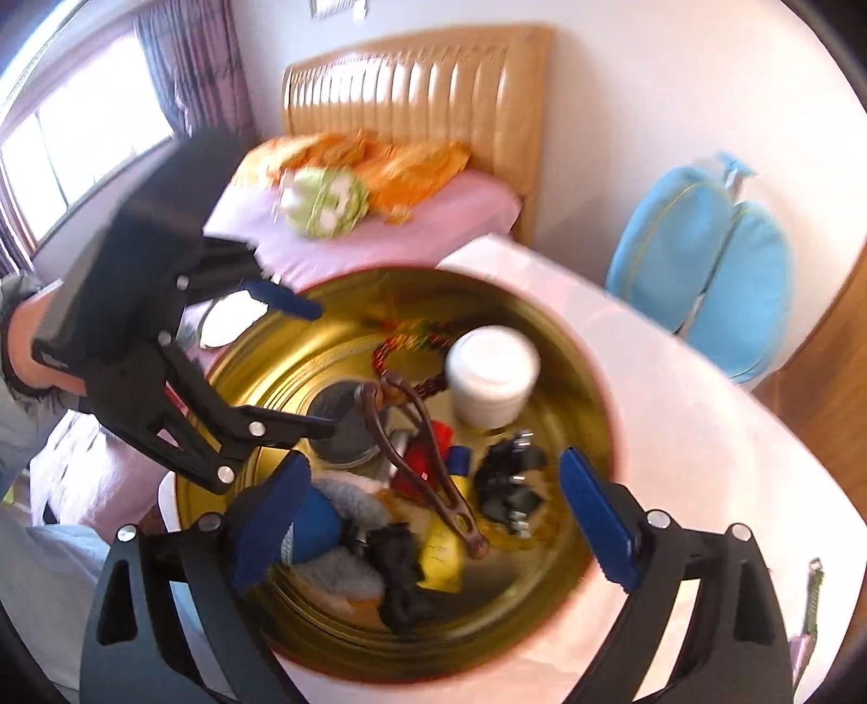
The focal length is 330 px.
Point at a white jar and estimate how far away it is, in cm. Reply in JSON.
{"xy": [492, 367], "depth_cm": 20.8}
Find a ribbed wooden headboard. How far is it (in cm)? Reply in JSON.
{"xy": [471, 86], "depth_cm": 80.8}
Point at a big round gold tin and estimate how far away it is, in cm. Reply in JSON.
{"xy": [284, 360], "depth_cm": 26.4}
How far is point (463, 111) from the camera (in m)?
0.888
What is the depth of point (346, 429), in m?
0.231
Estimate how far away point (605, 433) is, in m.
0.158
